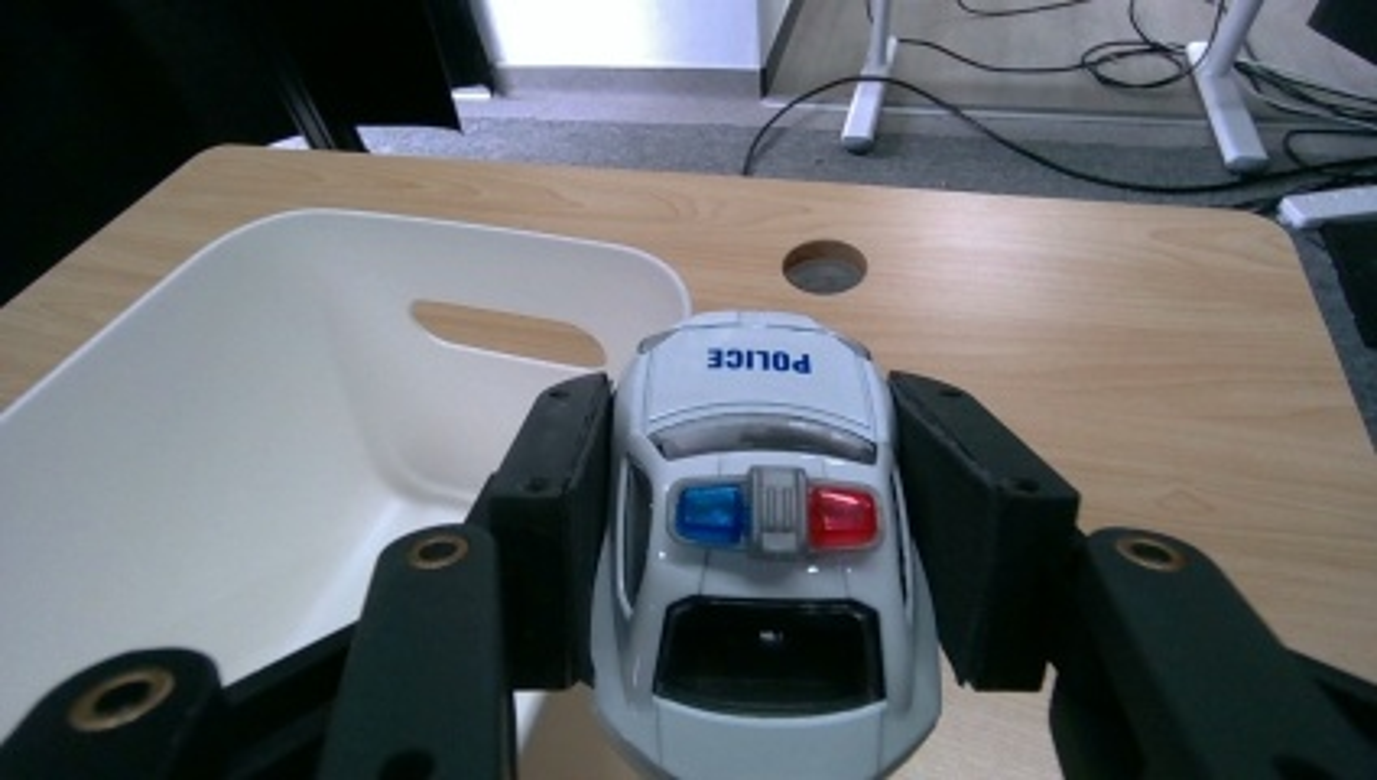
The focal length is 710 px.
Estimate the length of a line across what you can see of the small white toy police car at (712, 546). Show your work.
Actual size ≈ 3.6 cm
Opposite edges: (605, 546), (910, 546)
Size in pixels = 910 - 605 = 305 px
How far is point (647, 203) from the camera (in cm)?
48.3
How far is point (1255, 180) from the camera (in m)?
1.389
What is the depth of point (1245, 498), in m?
0.297
